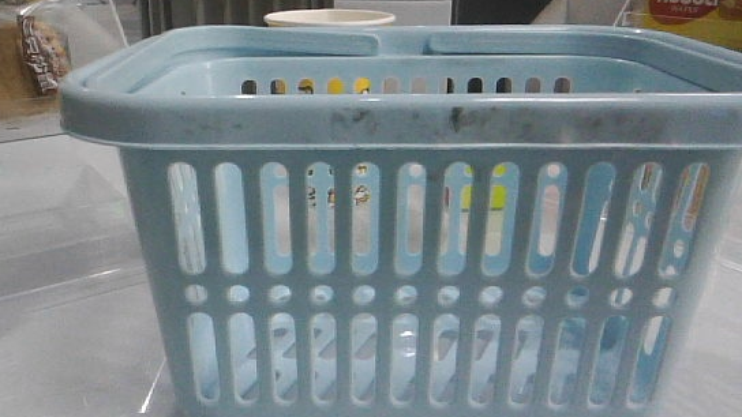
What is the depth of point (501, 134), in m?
0.25
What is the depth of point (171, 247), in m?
0.29
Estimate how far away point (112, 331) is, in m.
0.45
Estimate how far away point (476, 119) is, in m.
0.25
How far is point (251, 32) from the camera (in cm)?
44.8
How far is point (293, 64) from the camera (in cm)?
45.1
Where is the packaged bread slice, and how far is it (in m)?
(12, 49), 0.532 m
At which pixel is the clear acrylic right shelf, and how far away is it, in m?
(636, 3), 0.654 m
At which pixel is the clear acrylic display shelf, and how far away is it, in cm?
(22, 225), 61.6 cm
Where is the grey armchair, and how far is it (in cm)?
(610, 0), 165.3 cm
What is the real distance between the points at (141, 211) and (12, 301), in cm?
25.1
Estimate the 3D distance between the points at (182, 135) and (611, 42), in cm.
30.9
